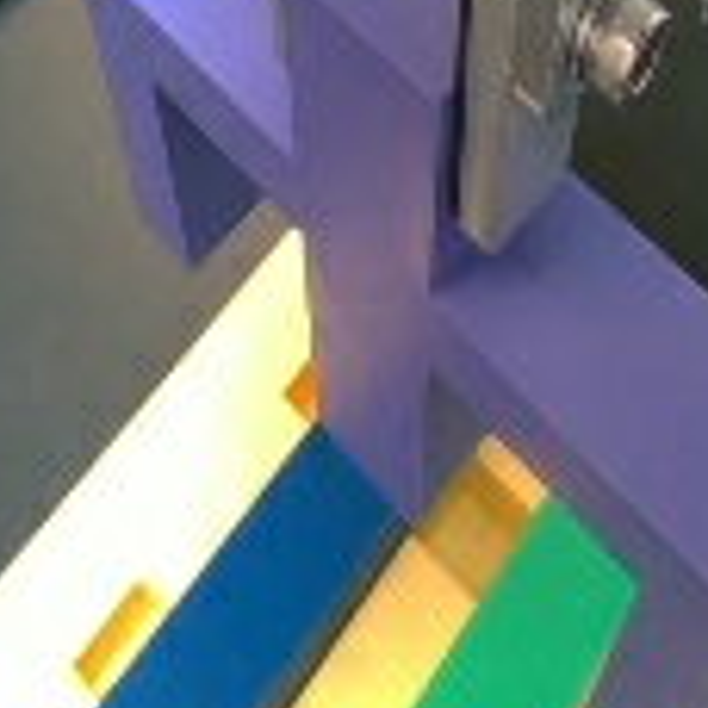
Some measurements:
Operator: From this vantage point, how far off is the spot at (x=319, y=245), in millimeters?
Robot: approx. 186 mm
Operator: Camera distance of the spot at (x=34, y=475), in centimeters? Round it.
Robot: approx. 41 cm
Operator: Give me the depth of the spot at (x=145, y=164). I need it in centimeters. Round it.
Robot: approx. 23 cm
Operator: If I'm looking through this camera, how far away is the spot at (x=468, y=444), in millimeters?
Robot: approx. 218 mm
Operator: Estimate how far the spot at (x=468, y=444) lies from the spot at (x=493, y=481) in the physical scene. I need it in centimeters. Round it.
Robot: approx. 14 cm
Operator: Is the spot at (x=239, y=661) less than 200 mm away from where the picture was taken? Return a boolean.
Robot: false
